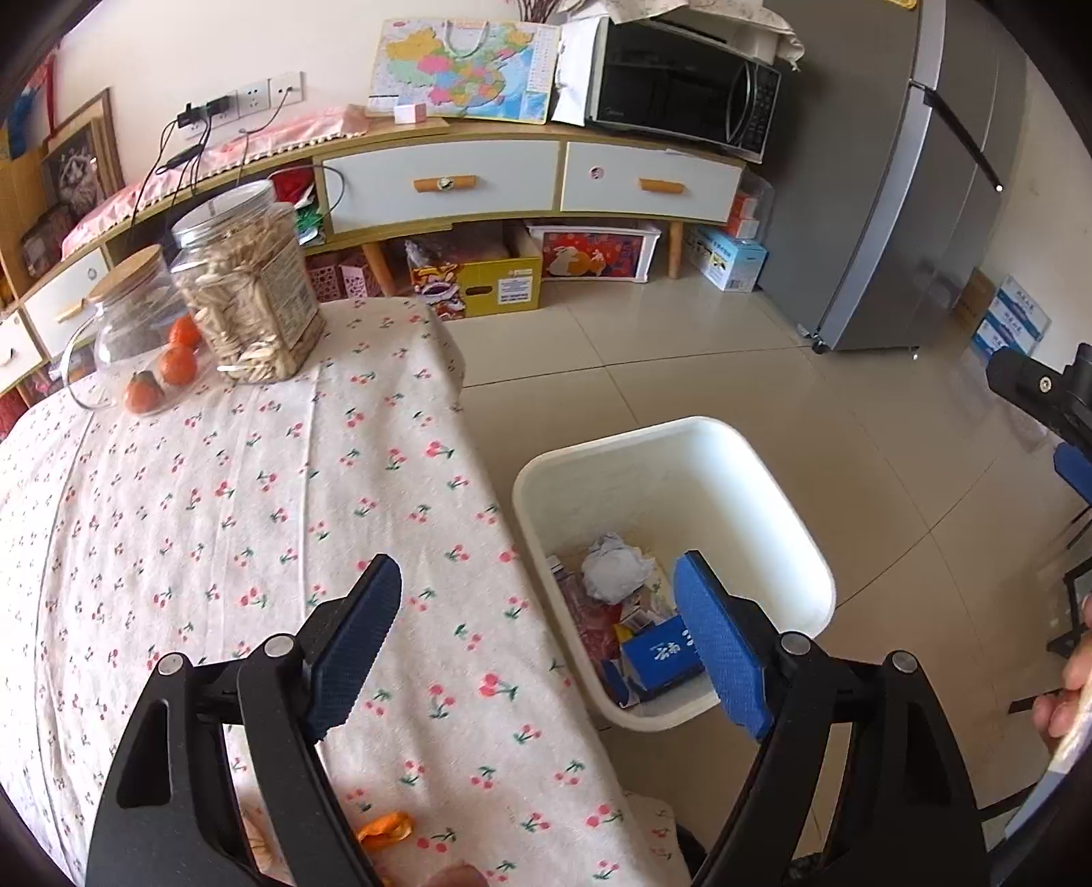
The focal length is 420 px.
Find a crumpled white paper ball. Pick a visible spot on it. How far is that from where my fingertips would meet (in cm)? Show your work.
Where the fingertips would meet: at (537, 561), depth ~ 13.1 cm
Crumpled white paper ball: at (614, 566), depth ~ 42.9 cm
Ahead = object depth - fingertip depth = 42.9 - 13.1 = 29.8 cm
Right of the fingertips ~ 8.1 cm
Down from the fingertips ~ 8.7 cm
Straight-line distance = sqrt(ahead**2 + right**2 + down**2) = sqrt(29.8**2 + 8.1**2 + 8.7**2) = 32.1 cm
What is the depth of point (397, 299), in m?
0.378
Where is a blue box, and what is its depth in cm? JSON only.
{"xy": [658, 658], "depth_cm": 36.1}
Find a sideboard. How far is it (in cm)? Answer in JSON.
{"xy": [518, 183], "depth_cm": 74.5}
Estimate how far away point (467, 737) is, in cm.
16.5
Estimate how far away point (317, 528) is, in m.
0.222
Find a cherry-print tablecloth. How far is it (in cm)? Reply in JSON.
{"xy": [204, 518], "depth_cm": 21.5}
